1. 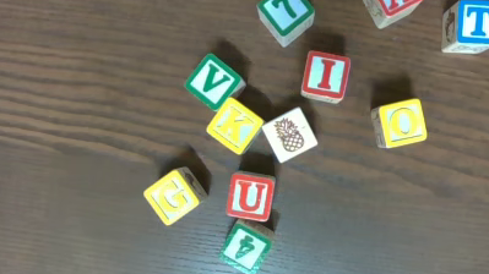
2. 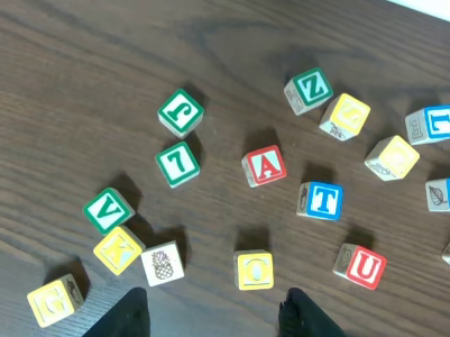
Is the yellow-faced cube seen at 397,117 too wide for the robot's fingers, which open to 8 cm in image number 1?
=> No.
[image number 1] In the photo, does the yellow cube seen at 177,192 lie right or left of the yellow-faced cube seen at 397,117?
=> Left.
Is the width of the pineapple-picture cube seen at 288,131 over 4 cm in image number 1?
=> No.
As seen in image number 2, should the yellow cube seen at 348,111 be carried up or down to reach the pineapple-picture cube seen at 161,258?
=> Down.
